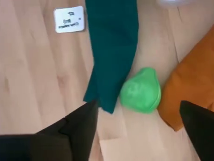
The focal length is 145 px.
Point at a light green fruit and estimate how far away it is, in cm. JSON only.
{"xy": [140, 95], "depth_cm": 17.0}
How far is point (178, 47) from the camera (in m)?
0.20
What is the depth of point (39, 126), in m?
0.25
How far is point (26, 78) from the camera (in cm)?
24.3
